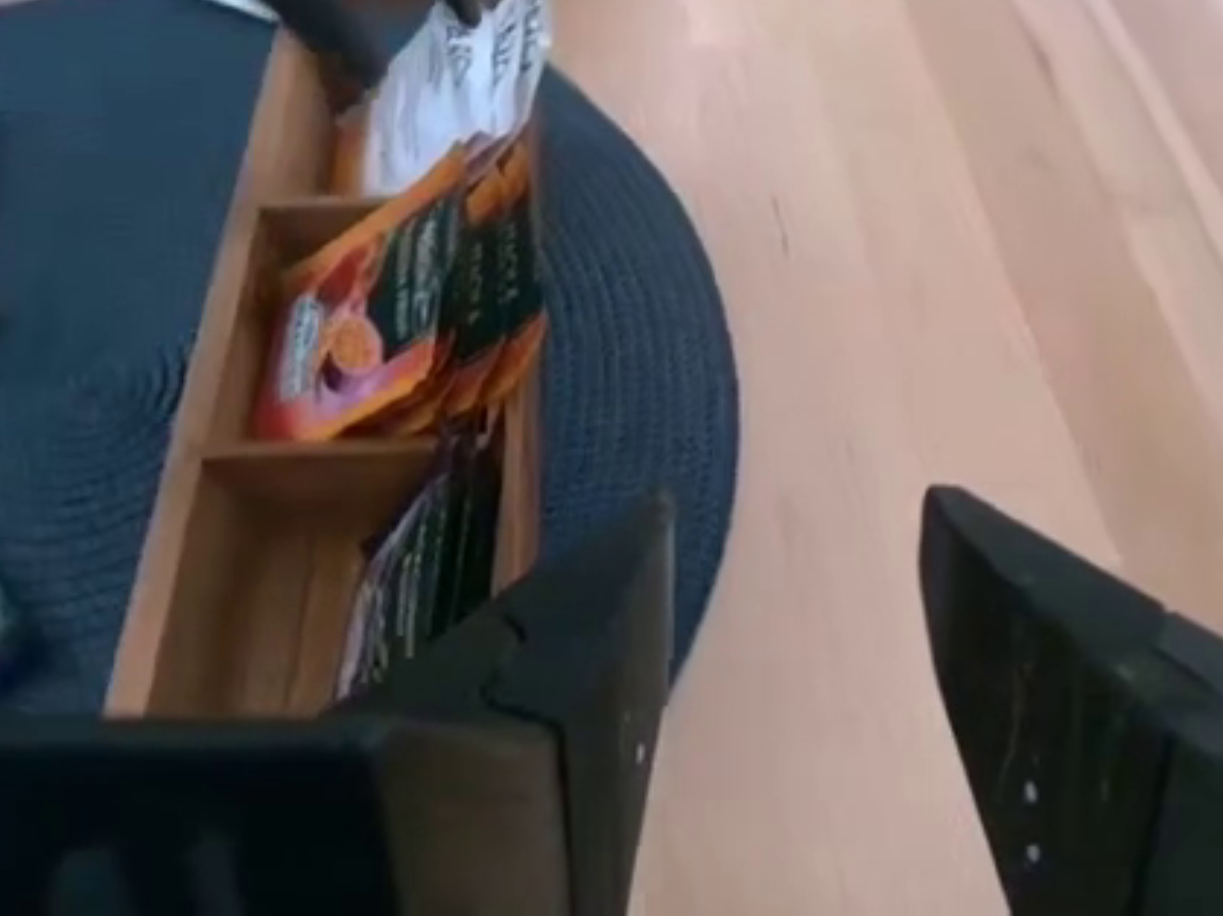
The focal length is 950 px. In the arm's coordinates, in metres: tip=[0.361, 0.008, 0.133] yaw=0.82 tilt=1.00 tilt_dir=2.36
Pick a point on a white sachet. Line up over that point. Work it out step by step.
White sachet: at (459, 65)
Going straight down, the gripper lands at: (732, 821)
Error right in the picture ≈ -0.081 m
Error up in the picture ≈ 0.185 m
Picture right, in the arm's axes = (cos(yaw), sin(yaw)) = (cos(0.82), sin(0.82)) = (0.682, 0.731)
Picture up, in the arm's axes = (-sin(yaw), cos(yaw)) = (-0.731, 0.682)
Move = error right × picture right + error up × picture up = -0.081 × (0.682, 0.731) + 0.185 × (-0.731, 0.682) = (-0.190, 0.067) m
Target = tip + move = (0.361, 0.008) + (-0.190, 0.067) = (0.171, 0.075) m
Length of the move = √((-0.190)² + 0.067²) = 0.201 m
Already lined up (within 0.02 m)? 0.201 ≥ 0.02, so no
